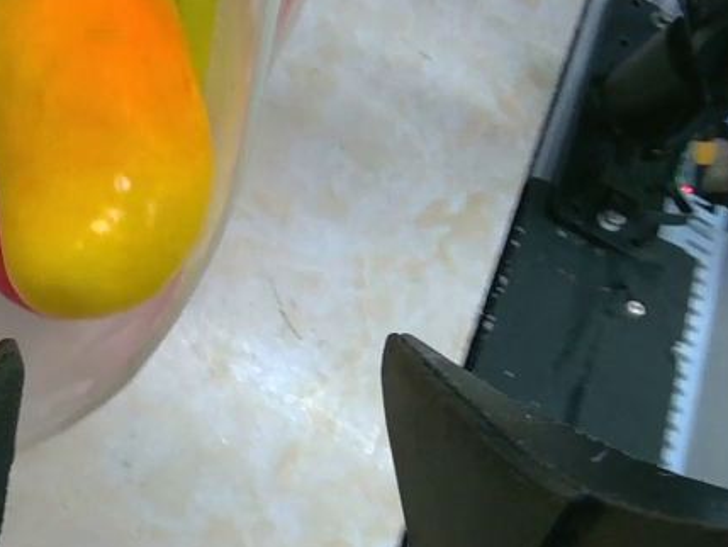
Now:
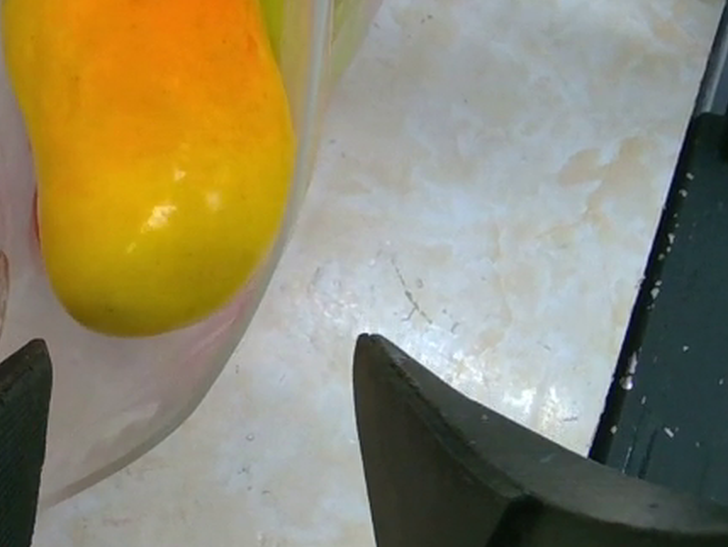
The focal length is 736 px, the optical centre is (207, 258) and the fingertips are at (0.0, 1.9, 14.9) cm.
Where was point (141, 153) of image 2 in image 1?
[96, 163]
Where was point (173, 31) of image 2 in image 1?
[124, 64]
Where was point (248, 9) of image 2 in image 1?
[183, 51]
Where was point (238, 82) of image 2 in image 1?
[176, 111]
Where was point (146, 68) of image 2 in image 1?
[102, 93]
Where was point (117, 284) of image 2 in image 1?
[69, 271]
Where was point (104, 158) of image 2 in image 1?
[63, 165]
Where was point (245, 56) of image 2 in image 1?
[181, 91]
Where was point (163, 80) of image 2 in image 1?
[116, 104]
